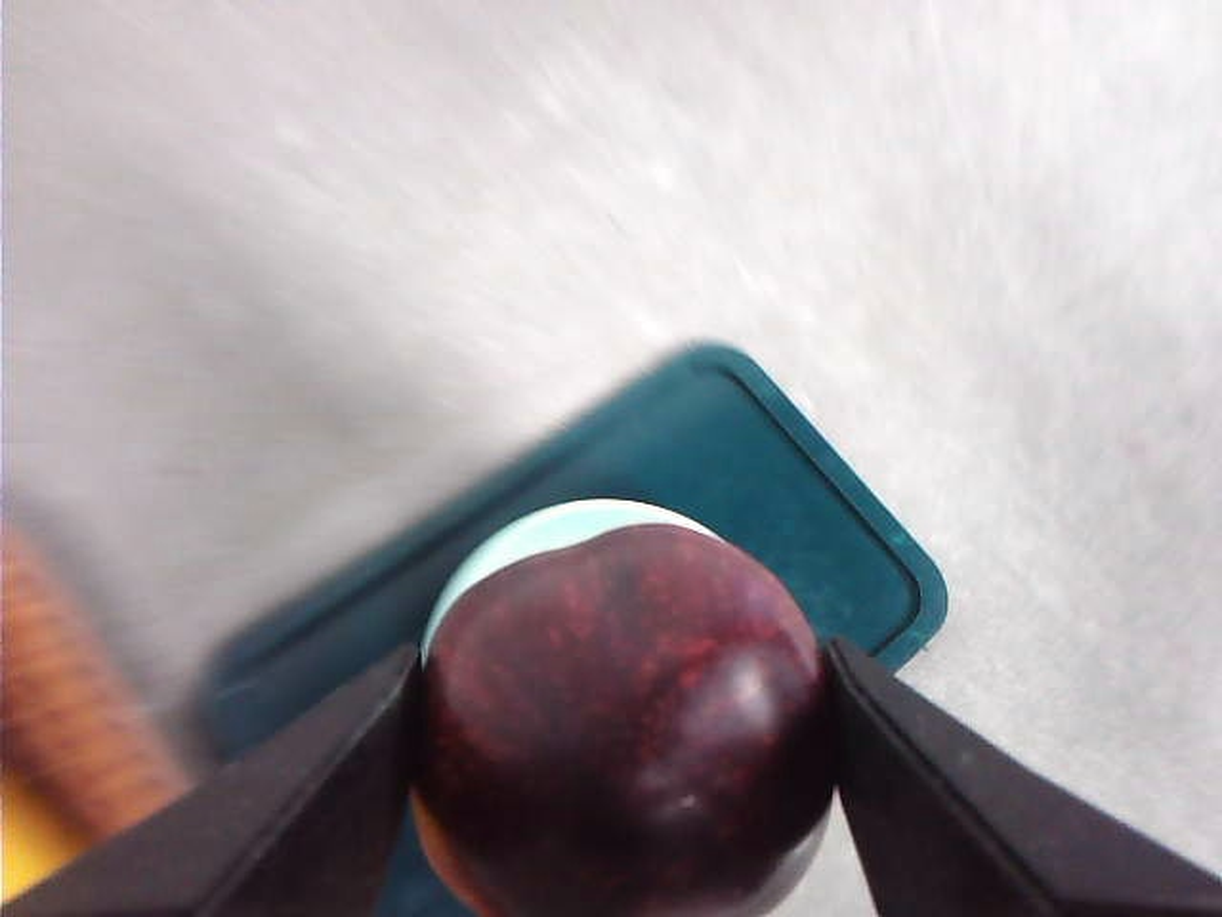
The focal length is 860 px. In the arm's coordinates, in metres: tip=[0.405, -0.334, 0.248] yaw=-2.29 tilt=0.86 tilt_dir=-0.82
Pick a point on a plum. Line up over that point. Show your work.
Plum: at (625, 747)
Where the gripper would land: (632, 668)
Gap right in the image ~ -0.003 m
Gap up in the image ~ -0.015 m
Image right, in the arm's axes = (cos(yaw), sin(yaw)) = (cos(-2.29), sin(-2.29)) = (-0.659, -0.752)
Image up, in the arm's axes = (-sin(yaw), cos(yaw)) = (0.752, -0.659)
Move = gap right * image right + gap up * image up = -0.003 * (-0.659, -0.752) + (-0.015) * (0.752, -0.659) = (-0.009, 0.012) m
Target = tip + move = (0.405, -0.334) + (-0.009, 0.012) = (0.396, -0.322) m
Length of the move = sqrt((-0.009)**2 + 0.012**2) = 0.015 m
Lined up before the move (within 0.02 m)? 0.015 < 0.02, so yes
